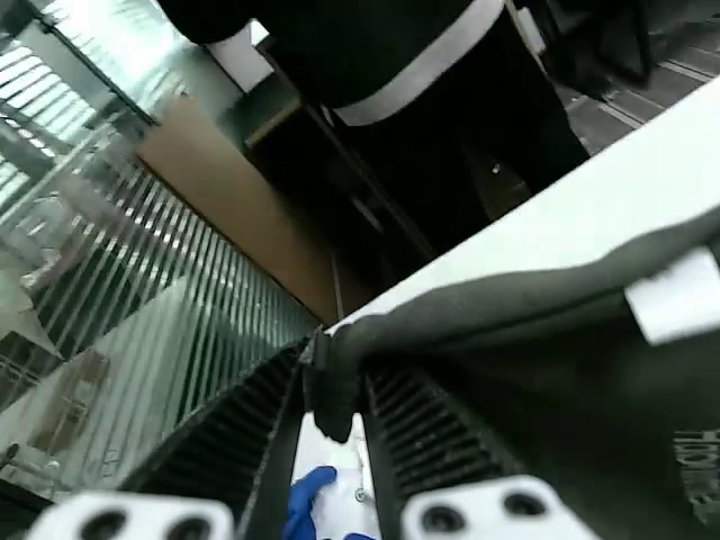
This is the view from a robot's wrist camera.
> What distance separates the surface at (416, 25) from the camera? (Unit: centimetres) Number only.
88.5
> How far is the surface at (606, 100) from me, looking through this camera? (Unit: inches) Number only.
70.5
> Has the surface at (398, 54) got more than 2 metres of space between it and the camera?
no
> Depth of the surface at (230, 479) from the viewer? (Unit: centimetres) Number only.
8.5
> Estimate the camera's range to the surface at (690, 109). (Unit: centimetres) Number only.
55.0
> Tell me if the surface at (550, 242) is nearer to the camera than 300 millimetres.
no
